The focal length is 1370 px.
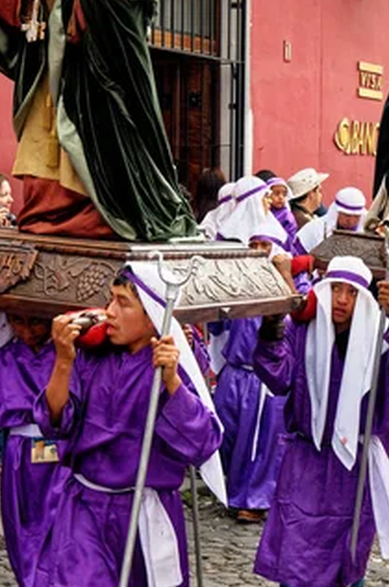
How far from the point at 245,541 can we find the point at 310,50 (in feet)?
19.8

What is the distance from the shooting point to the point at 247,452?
800 centimetres

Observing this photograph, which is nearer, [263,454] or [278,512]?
[278,512]

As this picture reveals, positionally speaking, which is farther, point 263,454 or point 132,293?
point 263,454

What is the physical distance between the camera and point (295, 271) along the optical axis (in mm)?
6642

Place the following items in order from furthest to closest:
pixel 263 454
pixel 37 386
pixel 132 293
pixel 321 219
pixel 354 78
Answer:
pixel 354 78
pixel 321 219
pixel 263 454
pixel 37 386
pixel 132 293

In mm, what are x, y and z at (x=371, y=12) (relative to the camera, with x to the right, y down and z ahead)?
(1694, -2700, 13009)

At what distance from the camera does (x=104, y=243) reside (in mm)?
5084

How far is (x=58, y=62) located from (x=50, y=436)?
1643 millimetres

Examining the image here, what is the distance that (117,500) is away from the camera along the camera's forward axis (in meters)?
4.36

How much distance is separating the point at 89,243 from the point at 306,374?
1.15 metres

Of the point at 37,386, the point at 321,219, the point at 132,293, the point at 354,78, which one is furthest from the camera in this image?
the point at 354,78

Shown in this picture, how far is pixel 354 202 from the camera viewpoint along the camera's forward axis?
33.2 feet

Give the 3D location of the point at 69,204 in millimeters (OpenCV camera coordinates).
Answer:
(-493, -351, 5433)

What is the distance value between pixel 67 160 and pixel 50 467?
3.88 ft

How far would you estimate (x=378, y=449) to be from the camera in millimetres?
5715

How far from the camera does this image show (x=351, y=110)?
42.1ft

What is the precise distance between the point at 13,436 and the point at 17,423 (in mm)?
76

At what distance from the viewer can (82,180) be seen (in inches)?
209

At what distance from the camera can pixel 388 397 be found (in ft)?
18.8

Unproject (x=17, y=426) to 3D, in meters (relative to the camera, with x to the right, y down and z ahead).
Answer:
(-0.66, 0.49, 5.17)

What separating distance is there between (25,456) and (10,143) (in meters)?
4.23

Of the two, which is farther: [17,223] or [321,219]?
[321,219]
